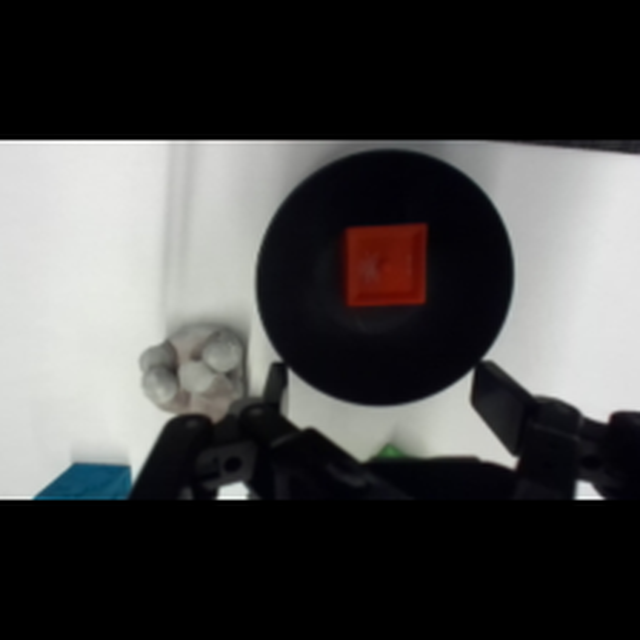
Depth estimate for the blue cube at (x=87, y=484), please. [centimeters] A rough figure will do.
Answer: 30 cm, roughly.
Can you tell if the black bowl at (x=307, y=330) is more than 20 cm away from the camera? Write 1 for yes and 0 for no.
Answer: 1
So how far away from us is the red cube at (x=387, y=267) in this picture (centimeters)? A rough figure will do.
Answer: About 26 cm from the camera.
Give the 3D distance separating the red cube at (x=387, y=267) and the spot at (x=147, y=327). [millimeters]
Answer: approx 211 mm
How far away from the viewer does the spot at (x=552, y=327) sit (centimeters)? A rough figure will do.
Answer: Estimated at 30 cm.
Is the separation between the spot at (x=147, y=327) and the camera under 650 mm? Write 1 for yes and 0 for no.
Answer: 1
